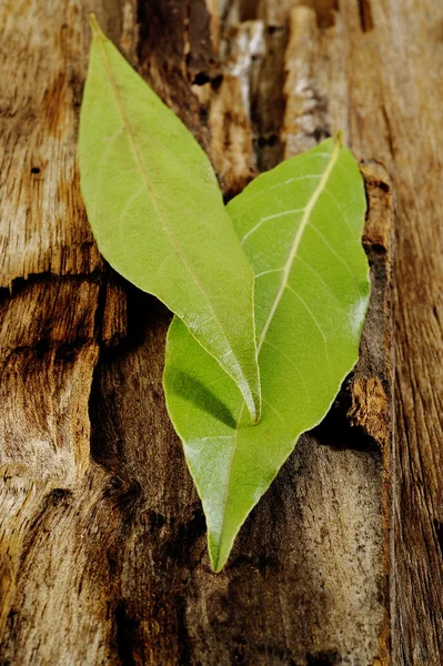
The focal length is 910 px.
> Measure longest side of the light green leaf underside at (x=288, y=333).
About 0.080 m.
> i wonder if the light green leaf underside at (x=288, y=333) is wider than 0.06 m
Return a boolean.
False
